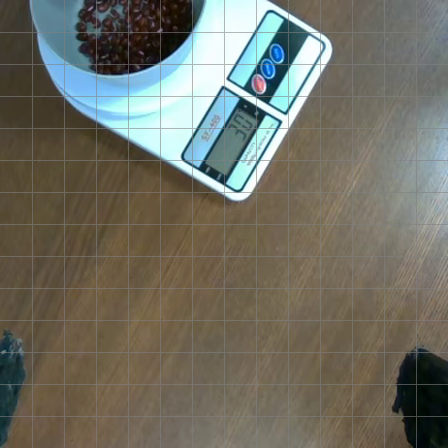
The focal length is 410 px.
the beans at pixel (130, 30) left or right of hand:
left
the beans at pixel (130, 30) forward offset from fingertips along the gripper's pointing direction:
25.9 centimeters
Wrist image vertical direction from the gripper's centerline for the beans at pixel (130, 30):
up
